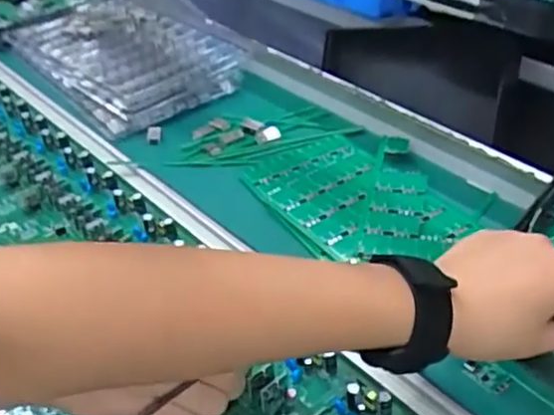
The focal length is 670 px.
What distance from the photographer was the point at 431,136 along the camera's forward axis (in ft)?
1.933

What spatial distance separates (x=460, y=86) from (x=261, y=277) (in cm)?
47.7

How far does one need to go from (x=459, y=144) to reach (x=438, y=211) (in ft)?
0.216

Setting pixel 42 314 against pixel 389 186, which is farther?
pixel 389 186

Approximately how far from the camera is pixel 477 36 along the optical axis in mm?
625

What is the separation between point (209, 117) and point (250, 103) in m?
0.063

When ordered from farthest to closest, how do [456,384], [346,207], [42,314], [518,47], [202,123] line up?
[202,123], [518,47], [346,207], [456,384], [42,314]

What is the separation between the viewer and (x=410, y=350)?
32.4cm

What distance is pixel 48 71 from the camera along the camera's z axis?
2.531ft

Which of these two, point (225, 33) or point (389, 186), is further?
point (225, 33)

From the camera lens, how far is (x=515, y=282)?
1.089 ft

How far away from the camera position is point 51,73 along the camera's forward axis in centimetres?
76.6

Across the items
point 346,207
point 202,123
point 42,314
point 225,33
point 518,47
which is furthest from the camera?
point 225,33

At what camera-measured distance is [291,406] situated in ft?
1.391

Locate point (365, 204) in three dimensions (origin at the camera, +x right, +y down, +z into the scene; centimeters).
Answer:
(7.2, -0.2, 54.6)

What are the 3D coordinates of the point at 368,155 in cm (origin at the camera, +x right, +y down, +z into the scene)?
(8.3, -4.7, 60.4)

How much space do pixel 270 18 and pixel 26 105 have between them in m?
0.432

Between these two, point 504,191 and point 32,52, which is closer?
point 504,191

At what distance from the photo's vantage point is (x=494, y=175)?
55.4 centimetres

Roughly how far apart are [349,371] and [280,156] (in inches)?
9.70

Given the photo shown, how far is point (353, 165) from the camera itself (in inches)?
23.47

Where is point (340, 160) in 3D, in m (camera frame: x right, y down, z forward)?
(0.058, -0.042, 0.608)

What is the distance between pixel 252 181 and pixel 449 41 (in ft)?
0.817
